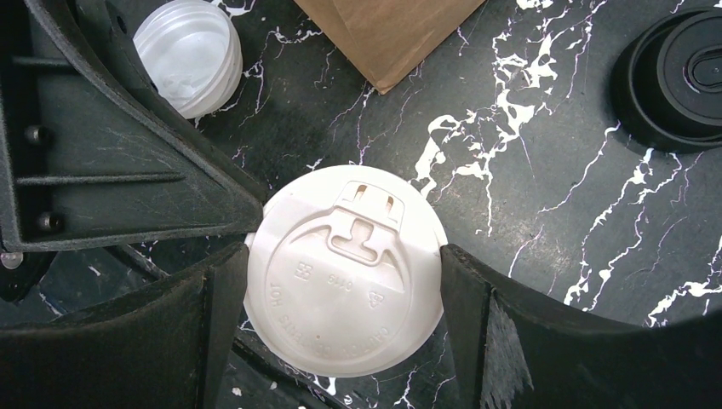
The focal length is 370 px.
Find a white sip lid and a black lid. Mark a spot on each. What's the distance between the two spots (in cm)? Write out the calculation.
White sip lid: at (344, 308), depth ≈ 14.5 cm
Black lid: at (667, 67), depth ≈ 22.1 cm
Offset across the image ≈ 22.9 cm
Depth offset = 22.1 − 14.5 = 7.6 cm
Total distance = √(offset across the image² + depth offset²) = √(22.9² + 7.6²) = 24.1 cm
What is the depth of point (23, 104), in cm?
11.9
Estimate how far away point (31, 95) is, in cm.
12.2
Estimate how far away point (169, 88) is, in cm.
26.4
